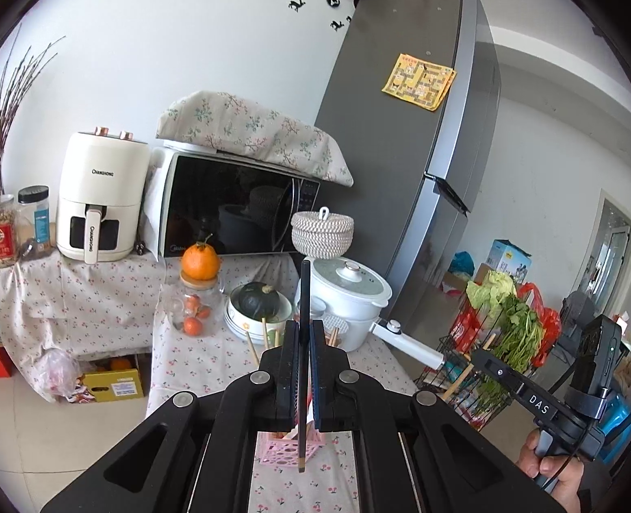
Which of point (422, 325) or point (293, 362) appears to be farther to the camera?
point (422, 325)

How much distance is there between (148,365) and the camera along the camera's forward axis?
1.942 feet

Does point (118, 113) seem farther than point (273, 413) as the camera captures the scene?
Yes

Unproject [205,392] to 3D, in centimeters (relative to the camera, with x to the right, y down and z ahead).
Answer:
(-19.7, 24.4, 37.1)

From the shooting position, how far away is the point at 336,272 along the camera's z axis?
62.0cm

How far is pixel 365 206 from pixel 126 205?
0.746 meters

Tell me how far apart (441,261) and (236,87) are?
3.916 ft

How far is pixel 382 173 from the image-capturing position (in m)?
0.815

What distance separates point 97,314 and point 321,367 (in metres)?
0.649

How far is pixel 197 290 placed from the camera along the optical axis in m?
0.472

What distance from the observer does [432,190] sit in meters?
0.704

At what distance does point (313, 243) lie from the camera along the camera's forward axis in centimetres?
63.2

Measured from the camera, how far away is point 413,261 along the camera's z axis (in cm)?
76.3

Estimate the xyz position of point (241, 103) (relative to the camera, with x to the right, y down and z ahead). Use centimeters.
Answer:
(-15.8, -34.2, 46.2)

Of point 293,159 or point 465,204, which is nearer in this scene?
point 293,159

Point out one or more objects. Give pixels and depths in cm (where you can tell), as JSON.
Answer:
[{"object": "black chopstick", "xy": [303, 299]}, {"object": "air fryer", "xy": [99, 200], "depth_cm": 37.7}, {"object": "squash", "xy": [261, 307], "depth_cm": 53.9}, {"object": "microwave", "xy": [235, 211], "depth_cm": 61.1}, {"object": "pink utensil basket", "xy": [286, 449], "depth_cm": 26.4}, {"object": "wooden chopstick", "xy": [460, 379]}]

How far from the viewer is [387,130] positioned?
784 millimetres

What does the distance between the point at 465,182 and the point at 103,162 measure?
1.232 m
